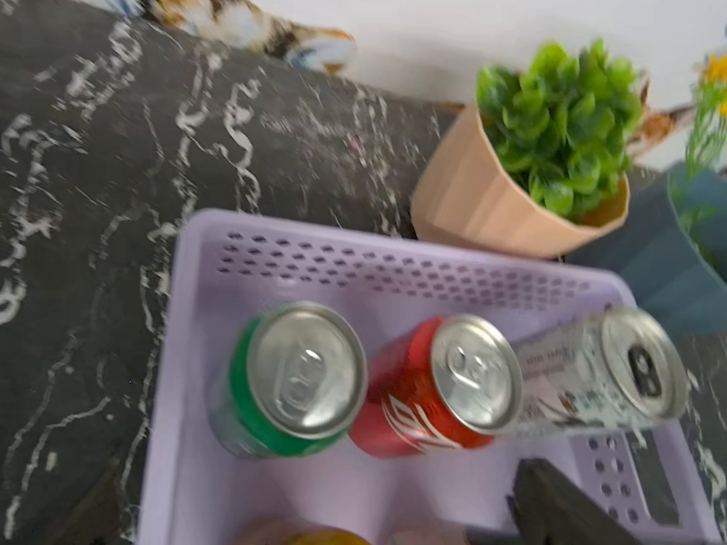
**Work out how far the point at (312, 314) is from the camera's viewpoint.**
The point at (312, 314) sits about 190 millimeters away.

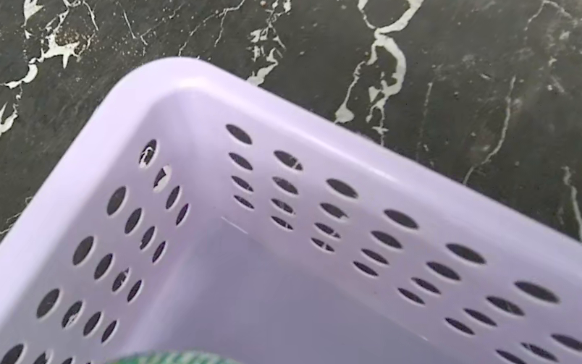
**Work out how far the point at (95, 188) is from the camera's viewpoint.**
The point at (95, 188) sits about 109 millimeters away.

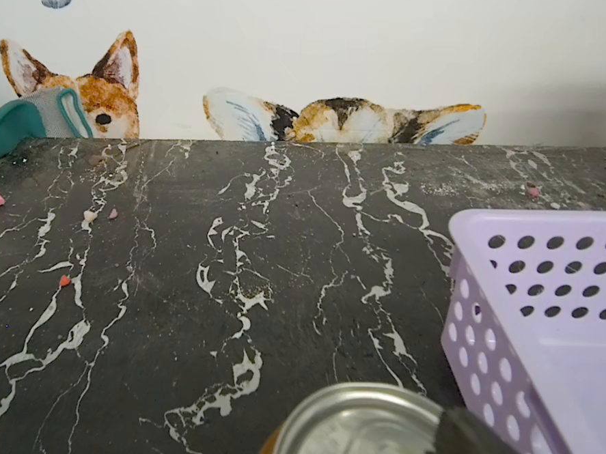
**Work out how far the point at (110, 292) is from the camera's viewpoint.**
The point at (110, 292) sits about 295 millimeters away.

